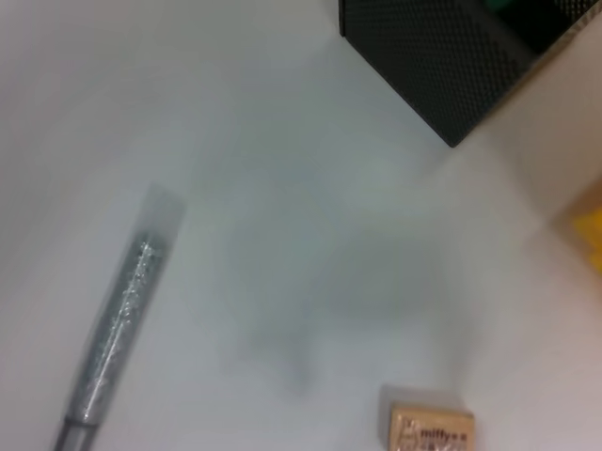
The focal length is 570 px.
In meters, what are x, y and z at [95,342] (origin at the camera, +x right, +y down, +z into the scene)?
(-0.090, 0.049, 0.243)

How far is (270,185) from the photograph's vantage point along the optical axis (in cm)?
24.7

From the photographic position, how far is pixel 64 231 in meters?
0.251

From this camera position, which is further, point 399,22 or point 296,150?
point 296,150

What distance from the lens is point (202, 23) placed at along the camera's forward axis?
255 millimetres

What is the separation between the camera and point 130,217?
0.819 ft

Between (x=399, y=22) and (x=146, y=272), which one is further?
(x=146, y=272)

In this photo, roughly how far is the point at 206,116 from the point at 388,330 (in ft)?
0.400

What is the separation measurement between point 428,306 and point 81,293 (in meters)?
0.148

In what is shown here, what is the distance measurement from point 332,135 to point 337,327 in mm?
82

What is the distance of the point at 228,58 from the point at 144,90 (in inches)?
1.57

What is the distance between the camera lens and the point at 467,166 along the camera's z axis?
243 mm

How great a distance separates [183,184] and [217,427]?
10.4cm

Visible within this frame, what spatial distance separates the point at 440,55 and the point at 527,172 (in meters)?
0.083

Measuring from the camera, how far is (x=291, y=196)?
246 mm

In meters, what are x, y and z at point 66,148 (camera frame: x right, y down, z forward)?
(-0.106, -0.034, 0.254)

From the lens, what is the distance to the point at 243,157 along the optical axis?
249 mm

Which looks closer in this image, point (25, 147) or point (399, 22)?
point (399, 22)

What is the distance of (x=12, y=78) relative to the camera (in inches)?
10.18

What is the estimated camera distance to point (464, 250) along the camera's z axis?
240mm

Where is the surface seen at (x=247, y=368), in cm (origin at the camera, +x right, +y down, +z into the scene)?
(-2.5, 6.0, 24.0)
